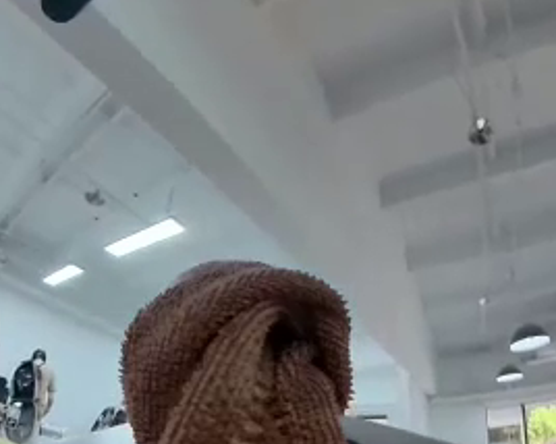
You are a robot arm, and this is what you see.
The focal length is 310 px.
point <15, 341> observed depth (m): 4.7
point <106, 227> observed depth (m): 4.6
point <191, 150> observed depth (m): 1.3
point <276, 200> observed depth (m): 1.6
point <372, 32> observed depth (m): 2.3
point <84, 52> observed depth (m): 1.0
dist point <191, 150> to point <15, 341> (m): 6.4
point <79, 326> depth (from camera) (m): 5.9
